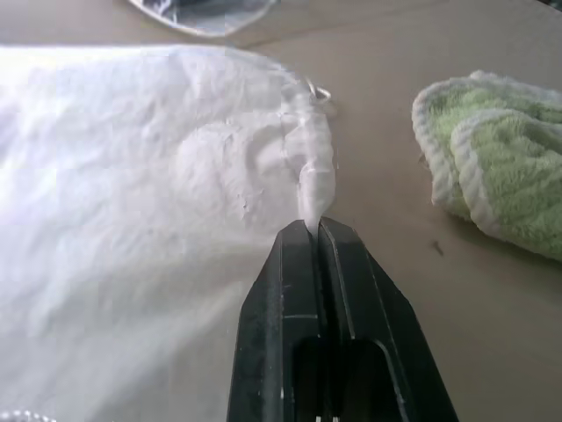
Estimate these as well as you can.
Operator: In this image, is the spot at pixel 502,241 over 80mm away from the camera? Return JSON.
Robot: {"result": true}
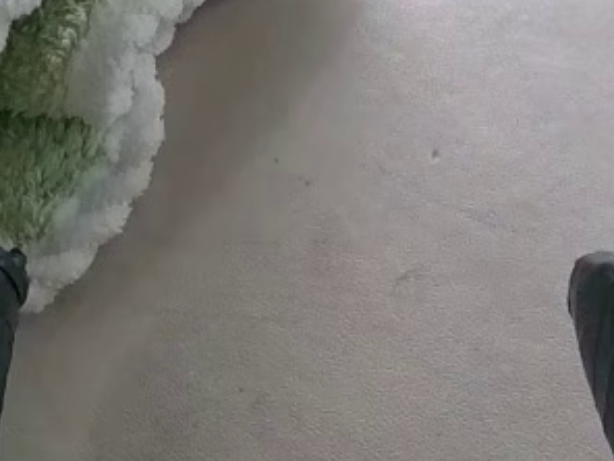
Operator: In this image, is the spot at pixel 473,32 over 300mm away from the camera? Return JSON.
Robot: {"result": false}
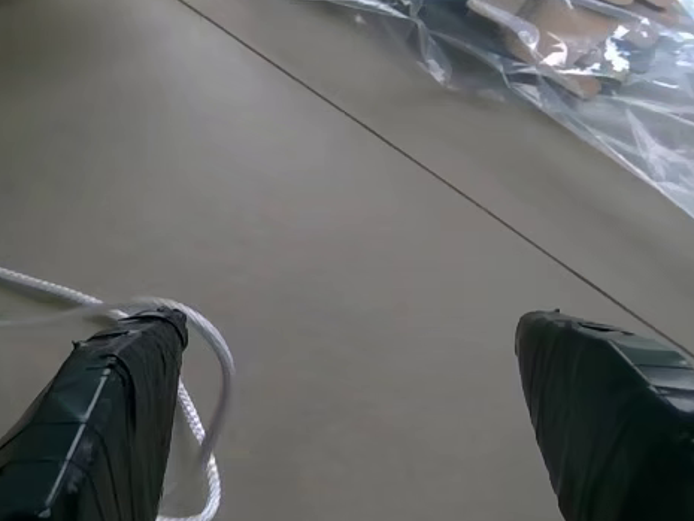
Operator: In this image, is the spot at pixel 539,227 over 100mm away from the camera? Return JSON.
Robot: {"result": true}
